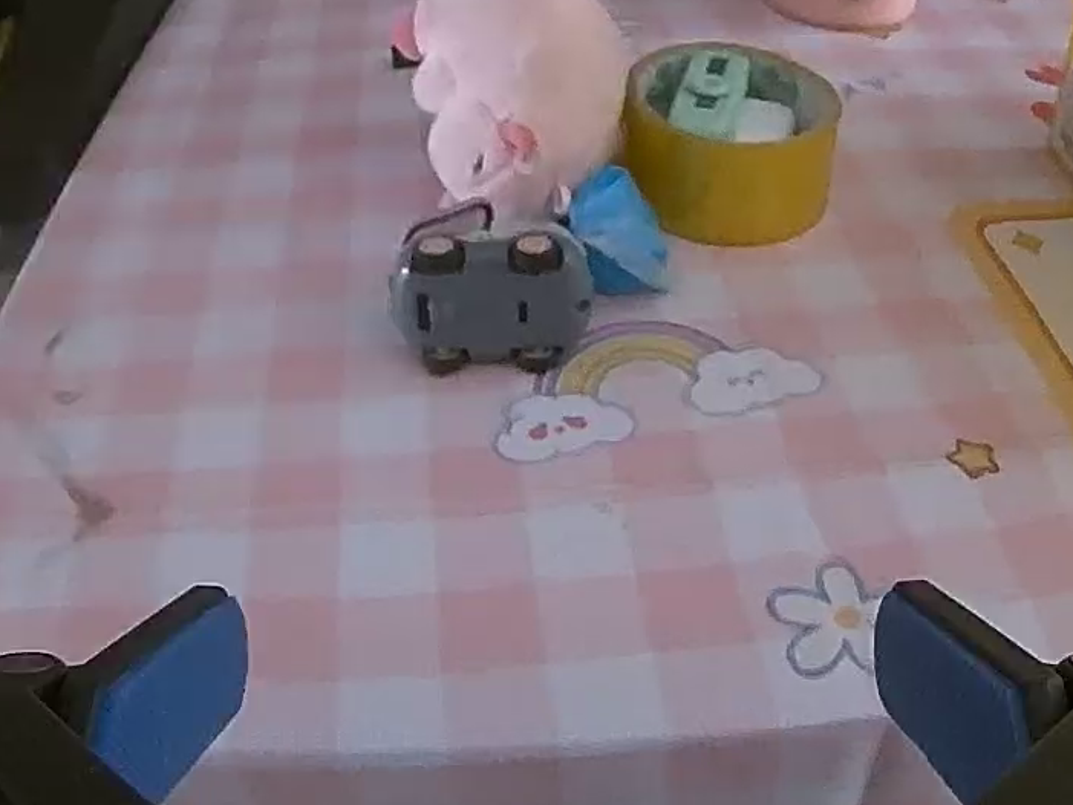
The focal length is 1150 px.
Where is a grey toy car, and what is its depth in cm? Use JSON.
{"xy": [493, 299], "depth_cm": 34.7}
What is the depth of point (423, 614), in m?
0.288
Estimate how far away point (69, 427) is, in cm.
34.0
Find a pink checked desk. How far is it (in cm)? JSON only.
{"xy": [562, 495], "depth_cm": 32.0}
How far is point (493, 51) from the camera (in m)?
0.399
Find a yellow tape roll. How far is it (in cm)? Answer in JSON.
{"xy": [733, 146], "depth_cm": 39.7}
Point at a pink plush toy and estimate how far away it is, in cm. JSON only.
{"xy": [516, 89], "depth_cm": 39.1}
